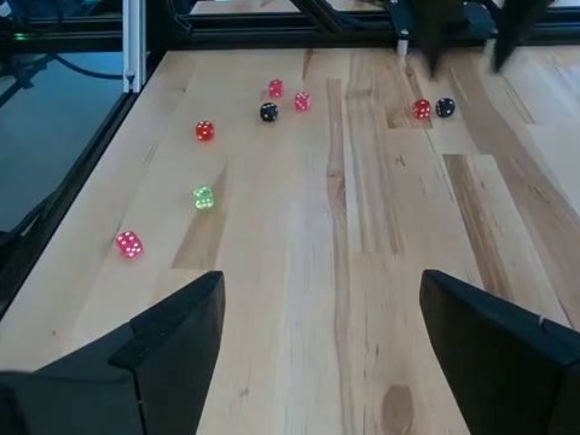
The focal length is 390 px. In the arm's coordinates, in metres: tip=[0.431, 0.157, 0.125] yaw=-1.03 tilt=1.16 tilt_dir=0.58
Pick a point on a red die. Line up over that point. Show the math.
Red die: pixel (129, 243)
Going straight down, the gripper lands at: (334, 434)
Error right in the image ≈ -0.137 m
Error up in the image ≈ 0.120 m
Image right, in the arm's axes = (cos(yaw), sin(yaw)) = (cos(-1.03), sin(-1.03)) = (0.515, -0.857)
Image up, in the arm's axes = (-sin(yaw), cos(yaw)) = (0.857, 0.515)
Move = error right × image right + error up × image up = -0.137 × (0.515, -0.857) + 0.120 × (0.857, 0.515) = (0.032, 0.179) m
New position = tip + move = (0.431, 0.157) + (0.032, 0.179) = (0.463, 0.336) m
Distance to move = √(0.032² + 0.179²) = 0.182 m
Lined up already (within 0.02 m)? 0.182 ≥ 0.02, so no
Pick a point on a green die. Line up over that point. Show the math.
Green die: pixel (202, 193)
Going straight down, the gripper lands at: (334, 434)
Error right in the image ≈ -0.093 m
Error up in the image ≈ 0.170 m
Image right, in the arm's axes = (cos(yaw), sin(yaw)) = (cos(-1.03), sin(-1.03)) = (0.515, -0.857)
Image up, in the arm's axes = (-sin(yaw), cos(yaw)) = (0.857, 0.515)
Move = error right × image right + error up × image up = -0.093 × (0.515, -0.857) + 0.170 × (0.857, 0.515) = (0.098, 0.167) m
New position = tip + move = (0.431, 0.157) + (0.098, 0.167) = (0.529, 0.324) m
Distance to move = √(0.098² + 0.167²) = 0.194 m
Lined up already (within 0.02 m)? 0.194 ≥ 0.02, so no
